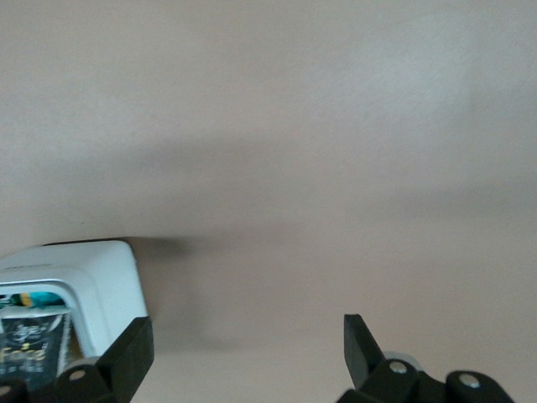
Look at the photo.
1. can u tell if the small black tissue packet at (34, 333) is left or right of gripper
Left.
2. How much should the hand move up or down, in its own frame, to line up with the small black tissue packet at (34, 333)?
0.071 m down.
